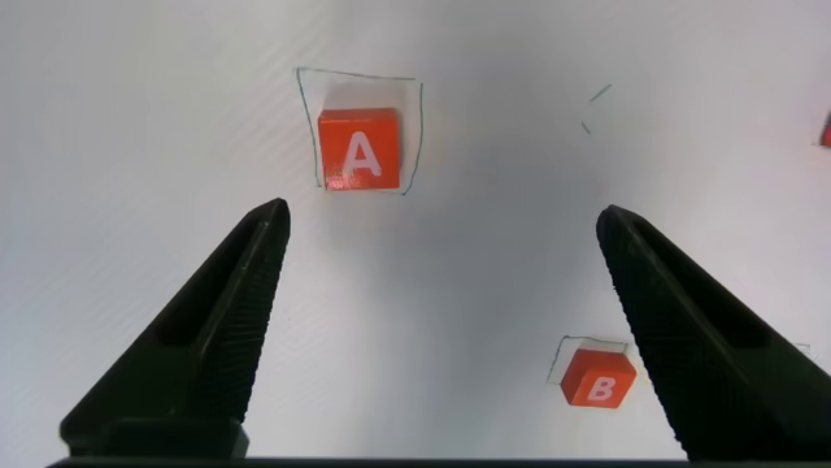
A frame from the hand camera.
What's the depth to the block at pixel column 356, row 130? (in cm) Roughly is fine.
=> 16
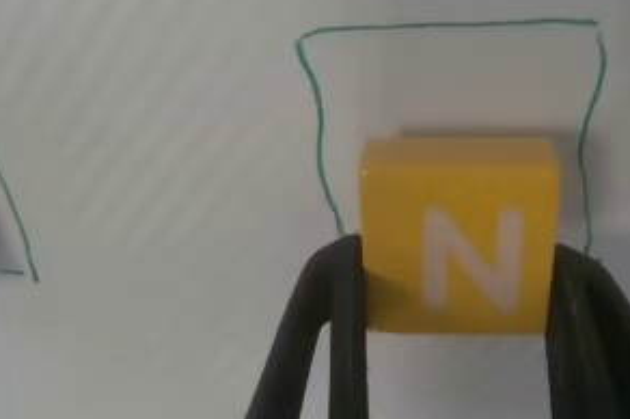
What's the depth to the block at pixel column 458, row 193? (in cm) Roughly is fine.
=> 11
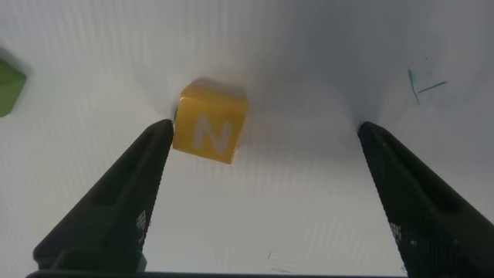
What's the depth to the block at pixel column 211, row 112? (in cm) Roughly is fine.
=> 11
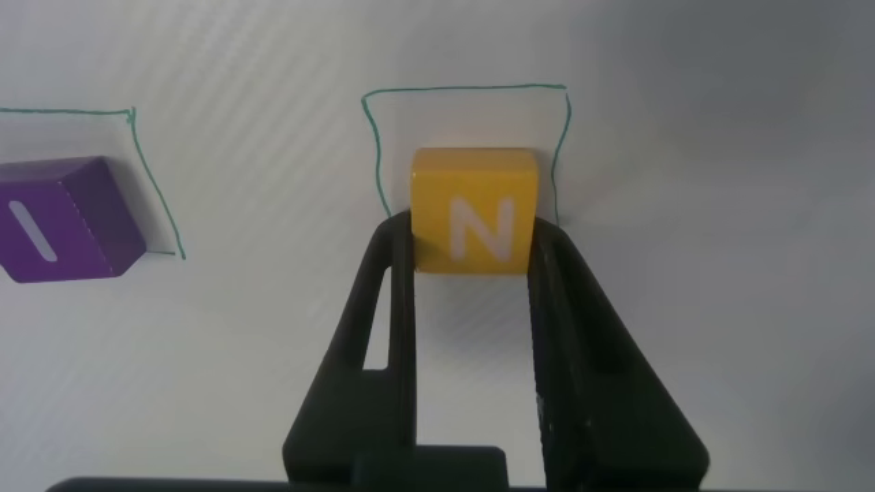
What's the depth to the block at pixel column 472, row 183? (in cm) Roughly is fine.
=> 11
